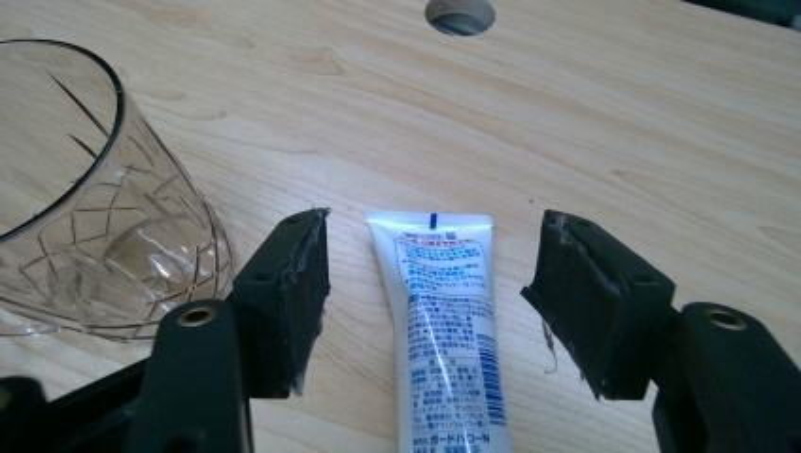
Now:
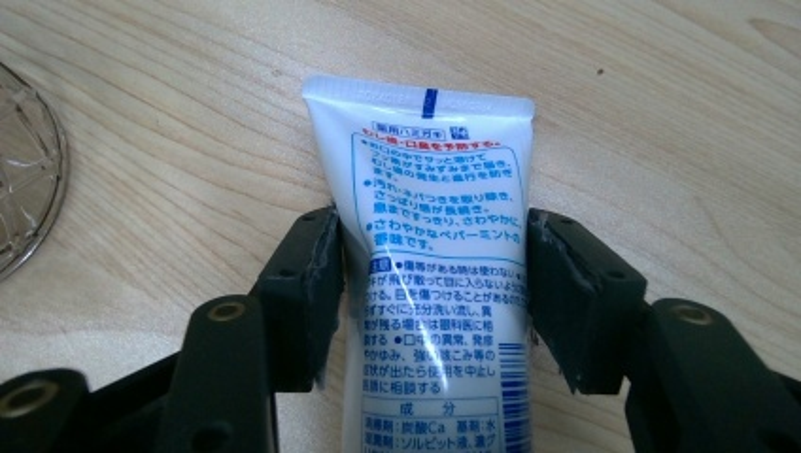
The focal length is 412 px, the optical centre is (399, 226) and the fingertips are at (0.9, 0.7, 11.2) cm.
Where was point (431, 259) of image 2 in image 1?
[439, 295]
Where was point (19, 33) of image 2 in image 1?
[209, 193]
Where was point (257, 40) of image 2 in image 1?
[338, 192]
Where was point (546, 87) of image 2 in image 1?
[502, 211]
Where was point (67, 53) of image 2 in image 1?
[233, 203]
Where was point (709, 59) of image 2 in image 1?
[592, 192]
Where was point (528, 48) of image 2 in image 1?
[489, 190]
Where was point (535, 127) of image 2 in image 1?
[495, 231]
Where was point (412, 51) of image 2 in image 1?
[424, 195]
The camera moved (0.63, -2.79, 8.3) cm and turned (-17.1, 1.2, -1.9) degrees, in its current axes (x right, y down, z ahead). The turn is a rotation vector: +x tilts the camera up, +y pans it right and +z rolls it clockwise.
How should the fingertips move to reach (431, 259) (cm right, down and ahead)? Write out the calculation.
In image 1: (439, 295)
Lens distortion: small
Corrected for the turn = (439, 295) rotated by (17.1, -1.2, 1.9) degrees = (430, 172)
Disparity in y = 172 - 259 = -87 px
Pixels from centre = 172 - 226 = -54 px
Depth = (focal length * move down - pixels from centre * move ahead) / disparity = (412 * (-2.79) - (-54) * 8.3) / (-87) = (-1149.48 - (-448.2)) / (-87) = -701.28 / (-87) = 8.1 cm
Right of the camera = (x - centre x) * depth / focal length = (431 - 399) * 8.1 / 412 = 0.6 cm
Down from the camera = (y - centre y) * depth / focal length = (259 - 226) * 8.1 / 412 = 0.6 cm
From the fingertips = (right, down, depth) - fingertips = (0.6, 0.6, 8.1) - (0.9, 0.7, 11.2) = (-0.3, -0.1, -3.1) cm
Between the fingers? maybe
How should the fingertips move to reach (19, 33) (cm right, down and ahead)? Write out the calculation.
In image 1: (209, 193)
Lens distortion: small
Corrected for the turn = (209, 193) rotated by (17.1, -1.2, 1.9) degrees = (187, 54)
Disparity in x = 187 - 19 = 168 px
Pixels from centre = 187 - 399 = -212 px
Depth = (focal length * move right - pixels from centre * move ahead) / disparity = (412 * 0.63 - (-212) * 8.3) / 168 = (259.56 - (-1759.6)) / 168 = 2019.16 / 168 = 12.0 cm
Right of the camera = (x - centre x) * depth / focal length = (19 - 399) * 12.0 / 412 = -11.1 cm
Down from the camera = (y - centre y) * depth / focal length = (33 - 226) * 12.0 / 412 = -5.6 cm
From the fingertips = (right, down, depth) - fingertips = (-11.1, -5.6, 12.0) - (0.9, 0.7, 11.2) = (-12.0, -6.3, 0.8) cm
Between the fingers? no
